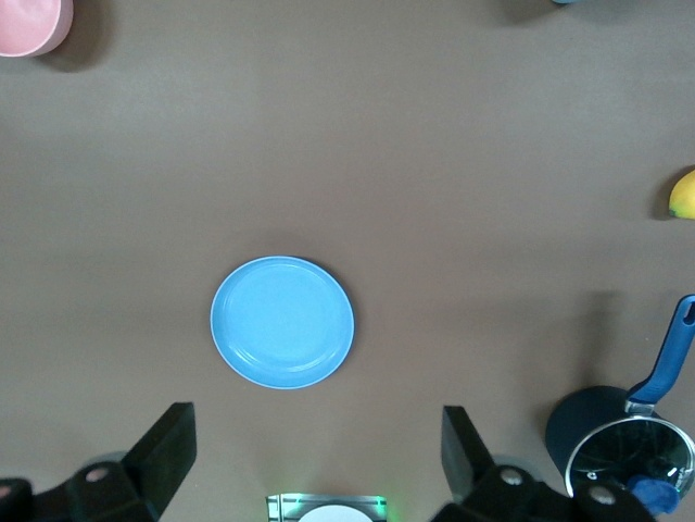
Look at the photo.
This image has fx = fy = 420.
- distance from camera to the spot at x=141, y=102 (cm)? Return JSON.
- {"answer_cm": 53.4}
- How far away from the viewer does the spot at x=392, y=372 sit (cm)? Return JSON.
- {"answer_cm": 62.2}
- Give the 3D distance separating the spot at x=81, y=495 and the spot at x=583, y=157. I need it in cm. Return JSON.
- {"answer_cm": 59.8}
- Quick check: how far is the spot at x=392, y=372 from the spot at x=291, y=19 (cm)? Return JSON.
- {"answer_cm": 49.0}
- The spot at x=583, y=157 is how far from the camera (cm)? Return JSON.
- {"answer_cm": 53.5}
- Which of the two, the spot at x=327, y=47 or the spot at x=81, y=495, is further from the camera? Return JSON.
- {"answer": "spot at x=327, y=47"}
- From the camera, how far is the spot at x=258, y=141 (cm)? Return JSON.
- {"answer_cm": 54.2}
